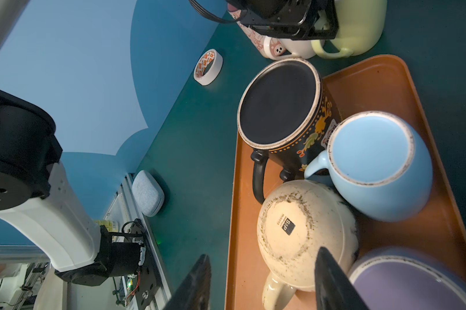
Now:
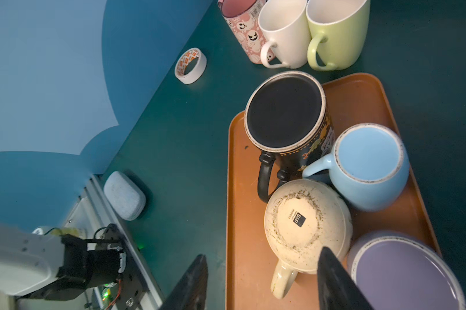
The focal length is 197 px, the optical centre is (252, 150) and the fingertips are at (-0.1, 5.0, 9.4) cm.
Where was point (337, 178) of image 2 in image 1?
[334, 180]
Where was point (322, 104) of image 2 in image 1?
[316, 93]
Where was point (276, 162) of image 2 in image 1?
[274, 161]
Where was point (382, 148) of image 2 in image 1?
[387, 142]
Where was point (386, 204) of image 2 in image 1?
[405, 213]
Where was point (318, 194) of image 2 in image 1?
[312, 198]
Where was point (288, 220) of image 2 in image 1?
[277, 226]
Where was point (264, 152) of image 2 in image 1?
[255, 150]
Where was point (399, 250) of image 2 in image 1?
[407, 275]
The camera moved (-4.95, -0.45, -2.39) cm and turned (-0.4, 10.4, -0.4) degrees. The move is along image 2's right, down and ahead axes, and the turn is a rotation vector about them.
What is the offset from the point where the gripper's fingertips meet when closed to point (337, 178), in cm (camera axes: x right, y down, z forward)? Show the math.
Match in image 1: (334, 180)
Lens distortion: small
Corrected for the turn = (334, 180) rotated by (0.4, -10.4, 0.4) degrees = (294, 177)
Shift in x = 294 - 337 = -43 px
Pixels from centre = 294 - 252 = 42 px
Depth = (focal length × move right - pixels from centre × move ahead) / shift = (197 × (-4.95) - 42 × (-2.39)) / (-43) = (-975.15 - (-100.38)) / (-43) = -874.77 / (-43) = 20.3 cm
Right of the camera = (x - centre x) × depth / focal length = (337 - 252) × 20.3 / 197 = 8.8 cm
Down from the camera = (y - centre y) × depth / focal length = (178 - 150) × 20.3 / 197 = 2.9 cm
From the fingertips = (right, down, depth) - fingertips = (8.8, 2.9, 20.3) - (-0.1, 5.0, 9.4) = (8.9, -2.1, 10.9) cm
Between the fingers? no
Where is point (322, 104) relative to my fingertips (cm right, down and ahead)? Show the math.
Match in image 1: (316, 93)
Lens distortion: small
Corrected for the turn = (316, 93) rotated by (0.4, -10.4, 0.4) degrees = (279, 94)
Shift in x = 279 - 322 = -43 px
Pixels from centre = 279 - 252 = 27 px
Depth = (focal length × move right - pixels from centre × move ahead) / shift = (197 × (-4.95) - 27 × (-2.39)) / (-43) = (-975.15 - (-64.53)) / (-43) = -910.62 / (-43) = 21.2 cm
Right of the camera ≈ 7.5 cm
Down from the camera ≈ -4.6 cm
From the fingertips = (right, down, depth) - fingertips = (7.5, -4.6, 21.2) - (-0.1, 5.0, 9.4) = (7.6, -9.6, 11.8) cm
Between the fingers? no
